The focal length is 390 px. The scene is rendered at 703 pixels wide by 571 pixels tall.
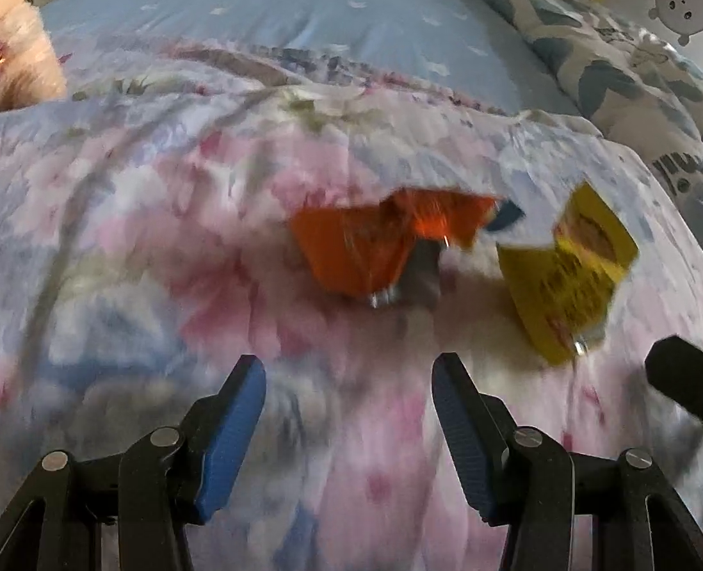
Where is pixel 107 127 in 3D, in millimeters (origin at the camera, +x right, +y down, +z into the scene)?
(-156, -98, 202)

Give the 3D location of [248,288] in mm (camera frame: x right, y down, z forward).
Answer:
(-42, 1, 158)

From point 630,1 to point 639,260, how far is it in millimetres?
1575

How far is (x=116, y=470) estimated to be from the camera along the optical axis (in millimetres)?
69

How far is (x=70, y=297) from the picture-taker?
0.457 ft

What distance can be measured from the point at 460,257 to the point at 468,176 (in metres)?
0.066

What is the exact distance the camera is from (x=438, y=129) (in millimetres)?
246

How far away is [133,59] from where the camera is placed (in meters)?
0.351

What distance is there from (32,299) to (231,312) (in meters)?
0.096

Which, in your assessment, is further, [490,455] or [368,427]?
[368,427]

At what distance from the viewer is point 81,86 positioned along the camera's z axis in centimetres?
29.5

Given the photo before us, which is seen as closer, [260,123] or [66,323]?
[66,323]

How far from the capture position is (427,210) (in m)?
0.137

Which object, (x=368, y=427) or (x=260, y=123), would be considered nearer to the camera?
(x=368, y=427)

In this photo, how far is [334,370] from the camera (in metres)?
0.145

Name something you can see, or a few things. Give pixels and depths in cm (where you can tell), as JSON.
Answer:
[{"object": "flowered quilt", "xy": [108, 239], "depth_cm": 15.9}, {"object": "yellow wrapper", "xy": [569, 283], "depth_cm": 14.2}, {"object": "rumpled patterned blanket", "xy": [684, 111]}, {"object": "orange wrapper", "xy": [371, 251], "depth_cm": 15.1}]

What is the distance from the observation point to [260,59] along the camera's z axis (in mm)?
380

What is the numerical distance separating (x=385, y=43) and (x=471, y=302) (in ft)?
1.673
